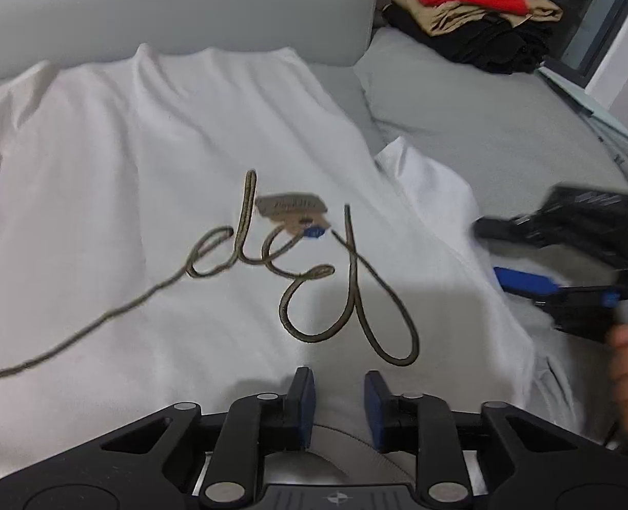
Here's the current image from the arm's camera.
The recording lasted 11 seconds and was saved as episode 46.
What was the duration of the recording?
11 seconds
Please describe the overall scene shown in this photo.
A white cloth is spread over grey upholstered furniture, with a thin brownish cord-like shape looping across it and a small brown label near the middle. Black gripper jaws reach in from the bottom, and another black device with blue parts appears blurred at the right. A pile of fabric in black, tan and red rests in the upper right.
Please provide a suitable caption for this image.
A gripper is positioned before a white cloth spread over grey upholstery.
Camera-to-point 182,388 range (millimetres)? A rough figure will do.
150 millimeters
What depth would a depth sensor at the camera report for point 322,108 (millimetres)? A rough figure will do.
402 millimeters
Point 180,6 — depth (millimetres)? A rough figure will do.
435 millimeters
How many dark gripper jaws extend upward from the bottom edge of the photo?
Two dark gripper jaws extend upward from the bottom edge.
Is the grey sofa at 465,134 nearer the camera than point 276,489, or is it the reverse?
point 276,489
